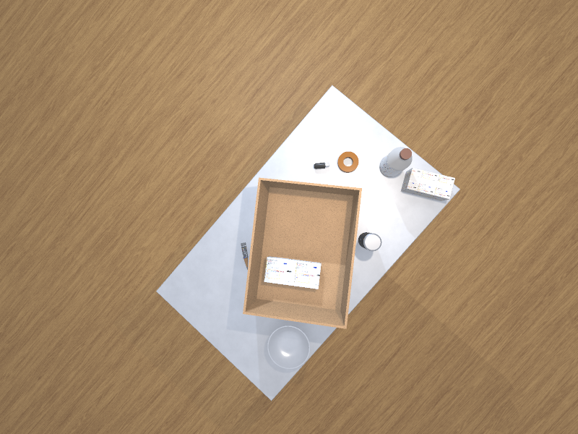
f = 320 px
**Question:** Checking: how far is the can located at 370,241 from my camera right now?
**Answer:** Somewhere near 93.1 cm.

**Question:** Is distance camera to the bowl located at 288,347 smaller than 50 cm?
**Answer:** No

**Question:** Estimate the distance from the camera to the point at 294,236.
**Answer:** About 108.4 cm from the camera.

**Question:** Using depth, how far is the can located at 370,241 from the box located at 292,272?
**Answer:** Close to 27.4 cm.

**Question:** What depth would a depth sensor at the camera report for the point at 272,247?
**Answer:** The point at 272,247 sits about 109.0 cm away.

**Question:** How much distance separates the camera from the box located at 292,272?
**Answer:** I'd say 104.2 cm.

